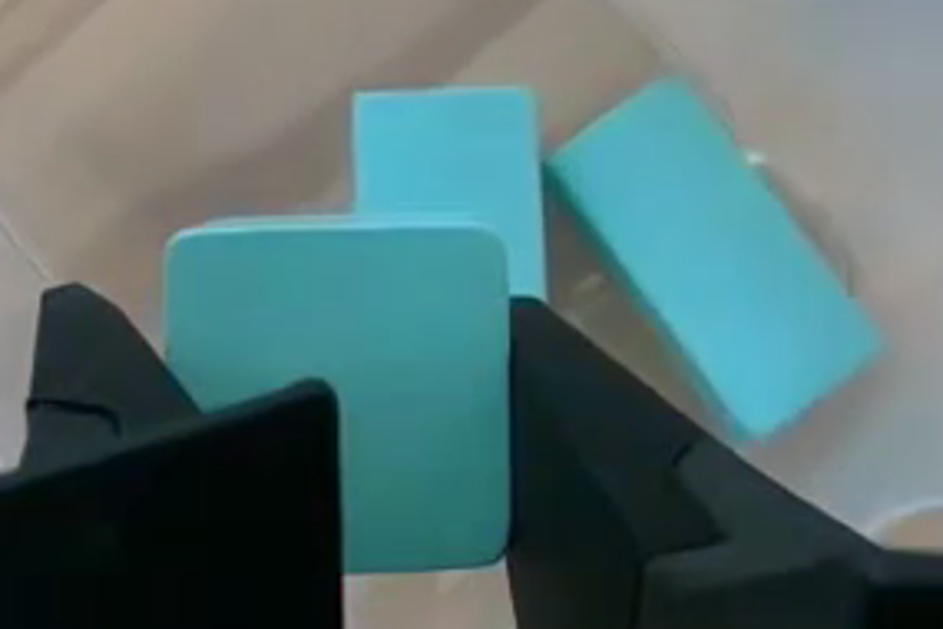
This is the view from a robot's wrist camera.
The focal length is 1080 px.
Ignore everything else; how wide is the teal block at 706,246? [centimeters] 2.8 cm
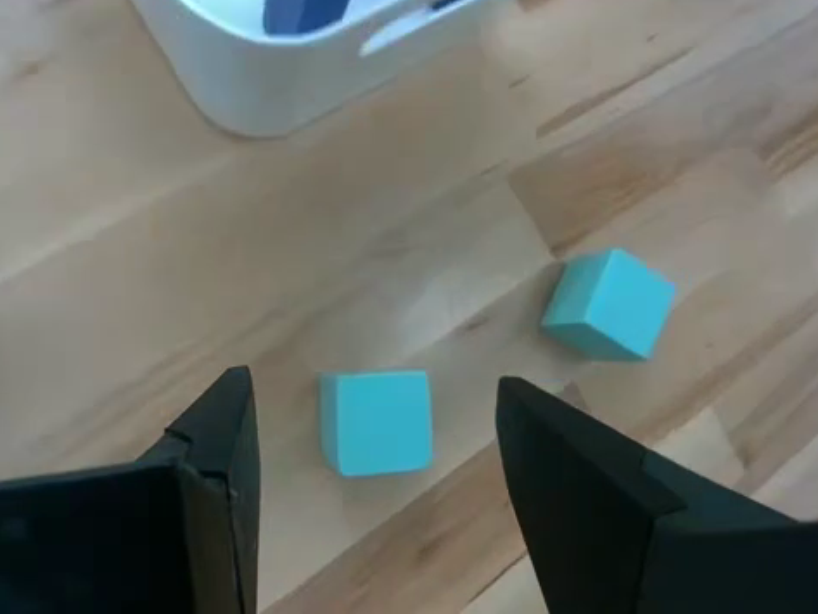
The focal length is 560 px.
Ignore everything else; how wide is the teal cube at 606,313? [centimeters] 3.9 cm
